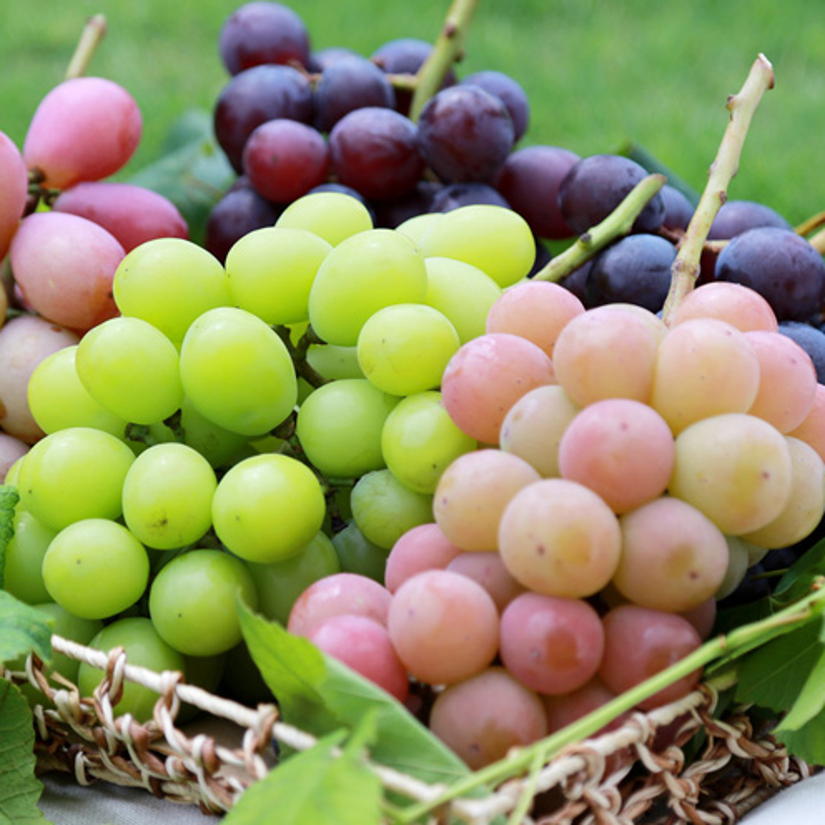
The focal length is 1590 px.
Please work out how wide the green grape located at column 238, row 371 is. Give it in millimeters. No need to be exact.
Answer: 20 millimeters.
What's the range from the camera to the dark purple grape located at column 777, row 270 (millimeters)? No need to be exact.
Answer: 335 millimeters.
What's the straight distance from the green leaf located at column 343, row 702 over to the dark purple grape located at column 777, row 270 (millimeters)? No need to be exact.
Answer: 141 millimeters.
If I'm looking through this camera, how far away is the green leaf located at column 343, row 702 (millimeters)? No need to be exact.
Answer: 258 millimeters.
